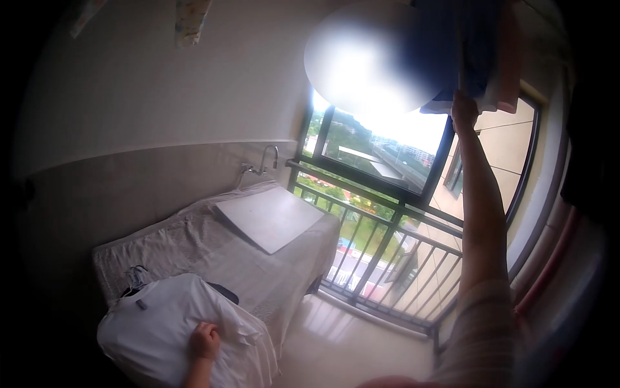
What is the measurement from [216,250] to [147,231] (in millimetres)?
321

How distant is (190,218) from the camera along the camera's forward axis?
0.773 metres

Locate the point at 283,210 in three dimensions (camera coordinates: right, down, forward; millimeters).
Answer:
(-170, 132, 1121)

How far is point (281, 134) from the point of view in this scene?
135.8 cm

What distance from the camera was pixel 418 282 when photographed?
249.6 cm

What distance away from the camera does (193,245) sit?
0.660m

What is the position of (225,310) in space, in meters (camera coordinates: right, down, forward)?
(-0.243, 0.340, 0.435)

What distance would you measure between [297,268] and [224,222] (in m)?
0.398

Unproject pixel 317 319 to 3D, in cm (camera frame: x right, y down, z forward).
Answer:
(4.3, 130.3, 166.3)

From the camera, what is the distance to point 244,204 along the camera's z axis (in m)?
1.015

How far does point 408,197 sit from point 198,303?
1.376 m

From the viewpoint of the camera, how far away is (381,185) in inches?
56.21

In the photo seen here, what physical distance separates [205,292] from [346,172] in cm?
126.7

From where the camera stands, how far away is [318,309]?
1.626 metres

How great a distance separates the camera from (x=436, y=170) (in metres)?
1.140

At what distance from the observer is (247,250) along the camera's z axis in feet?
2.447
